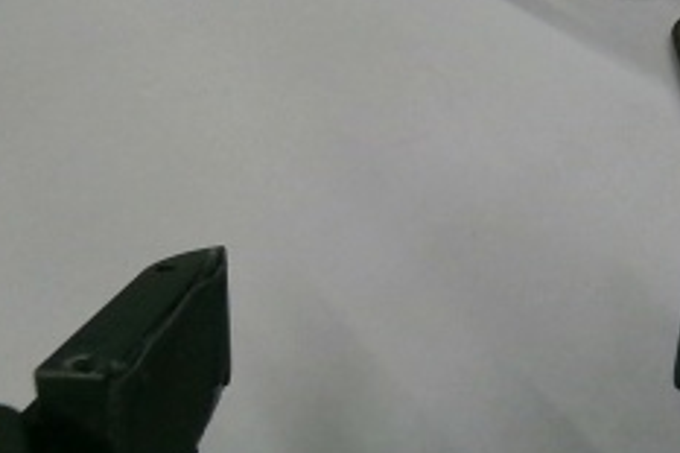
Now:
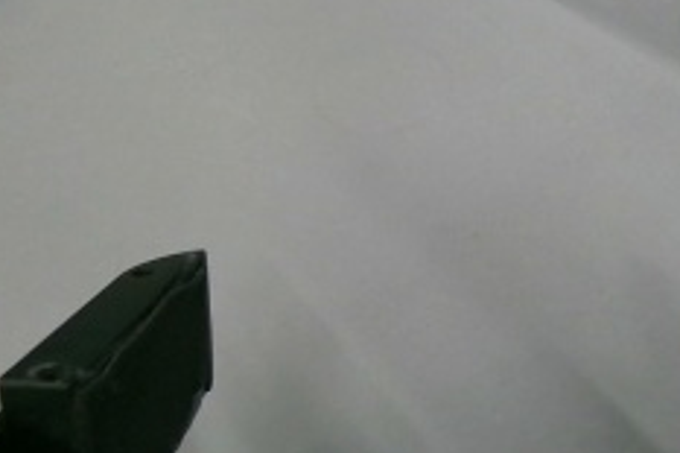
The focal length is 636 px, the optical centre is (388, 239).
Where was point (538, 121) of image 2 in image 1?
[530, 132]
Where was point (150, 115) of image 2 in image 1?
[176, 130]
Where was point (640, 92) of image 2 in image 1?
[624, 105]
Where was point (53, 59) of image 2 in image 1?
[87, 80]
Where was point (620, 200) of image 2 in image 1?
[604, 202]
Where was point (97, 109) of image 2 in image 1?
[128, 125]
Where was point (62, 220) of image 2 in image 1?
[97, 224]
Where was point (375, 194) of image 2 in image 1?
[380, 198]
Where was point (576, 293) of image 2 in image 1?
[563, 285]
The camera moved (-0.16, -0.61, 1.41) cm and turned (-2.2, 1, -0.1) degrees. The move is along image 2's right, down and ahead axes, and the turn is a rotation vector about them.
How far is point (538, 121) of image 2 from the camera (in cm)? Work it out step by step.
Same point in image 1: (530, 132)
Lens distortion: small
Without the rotation = (530, 132) rotated by (2.2, -1, 0.1) degrees = (520, 107)
Disparity in x = 520 - 538 = -18 px
Pixels from centre = 520 - 388 = 132 px
Depth = (focal length * move right - pixels from centre * move ahead) / disparity = (636 * (-0.16) - 132 * 1.41) / (-18) = (-101.76 - 186.12) / (-18) = -287.88 / (-18) = 16.0 cm
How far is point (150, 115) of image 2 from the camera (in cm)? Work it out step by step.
Same point in image 1: (176, 130)
Lens distortion: small
Without the rotation = (176, 130) rotated by (2.2, -1, 0.1) degrees = (162, 104)
Disparity in x = 162 - 150 = 12 px
Pixels from centre = 162 - 388 = -226 px
Depth = (focal length * move right - pixels from centre * move ahead) / disparity = (636 * (-0.16) - (-226) * 1.41) / 12 = (-101.76 - (-318.66)) / 12 = 216.9 / 12 = 18.1 cm
